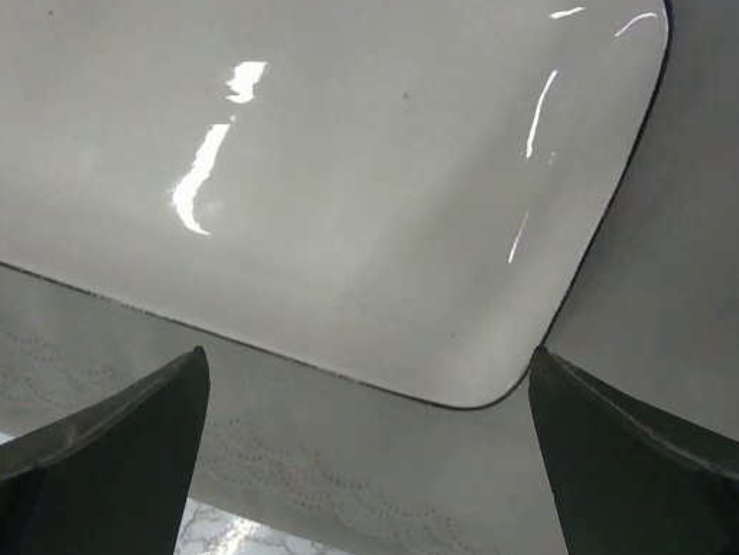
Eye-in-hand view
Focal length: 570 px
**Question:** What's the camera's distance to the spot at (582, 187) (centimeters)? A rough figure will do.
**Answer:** Roughly 20 centimeters from the viewpoint.

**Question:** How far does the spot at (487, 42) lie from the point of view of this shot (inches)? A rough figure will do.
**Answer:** Somewhere near 7 inches.

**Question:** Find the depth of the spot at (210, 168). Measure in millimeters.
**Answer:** Roughly 210 millimeters.

